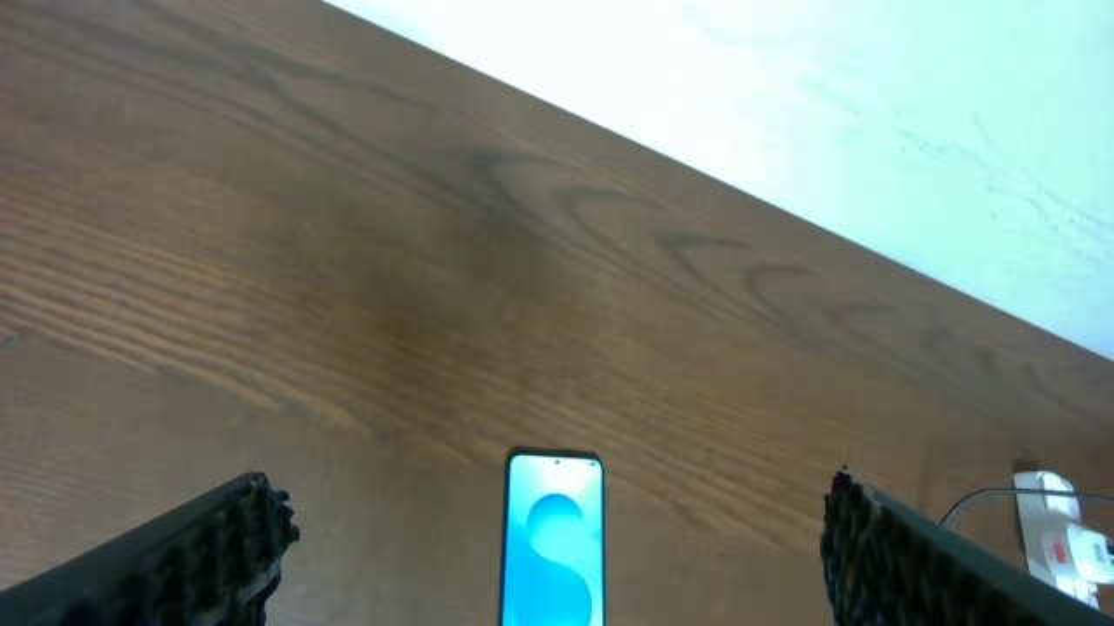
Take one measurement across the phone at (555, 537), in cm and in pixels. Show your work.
Physical span ≈ 7.4 cm
Endpoints: (503, 537), (604, 537)
Apparent span = 604 − 503 = 101 px
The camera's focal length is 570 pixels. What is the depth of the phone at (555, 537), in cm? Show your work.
Distance = focal length × physical span / apparent span = 570 × 7.4 / 101 = 41.8 cm
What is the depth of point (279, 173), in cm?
43.1
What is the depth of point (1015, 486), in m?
0.597
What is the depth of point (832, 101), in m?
0.491
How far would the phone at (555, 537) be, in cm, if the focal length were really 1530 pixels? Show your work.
Distance = focal length × physical span / apparent span = 1530 × 7.4 / 101 = 112.1 cm
